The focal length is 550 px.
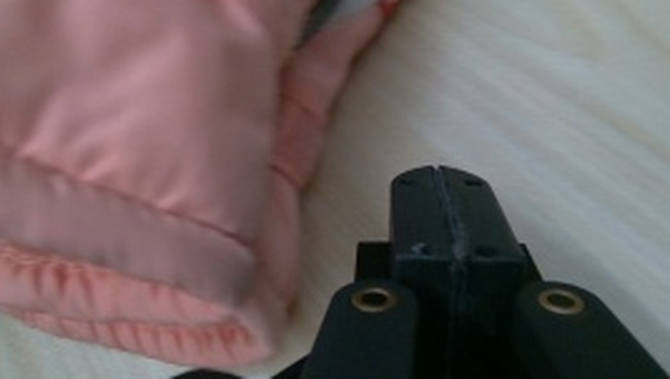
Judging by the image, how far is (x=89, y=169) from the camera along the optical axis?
3.53 inches

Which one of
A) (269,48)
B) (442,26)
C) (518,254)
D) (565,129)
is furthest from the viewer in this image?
(442,26)

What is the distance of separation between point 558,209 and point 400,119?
0.160ft

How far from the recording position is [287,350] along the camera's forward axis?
116mm

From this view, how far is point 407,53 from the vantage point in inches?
6.23

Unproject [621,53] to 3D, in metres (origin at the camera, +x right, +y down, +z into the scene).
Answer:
(0.078, -0.037, 0.140)

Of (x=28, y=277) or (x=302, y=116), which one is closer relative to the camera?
(x=28, y=277)

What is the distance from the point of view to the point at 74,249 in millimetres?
90

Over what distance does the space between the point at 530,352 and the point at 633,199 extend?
3.17 inches

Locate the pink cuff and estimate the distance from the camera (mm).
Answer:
(74,144), 89 mm

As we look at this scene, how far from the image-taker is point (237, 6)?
9.6cm

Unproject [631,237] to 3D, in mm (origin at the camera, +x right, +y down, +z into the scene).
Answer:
(69, 11, 122)

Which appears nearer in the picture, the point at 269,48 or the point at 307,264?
the point at 269,48

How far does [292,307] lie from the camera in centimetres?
12.5

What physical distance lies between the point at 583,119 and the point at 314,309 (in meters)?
0.083

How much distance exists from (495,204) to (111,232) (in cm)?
6.2

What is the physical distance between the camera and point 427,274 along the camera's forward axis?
0.075m

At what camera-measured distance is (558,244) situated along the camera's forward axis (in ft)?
0.413
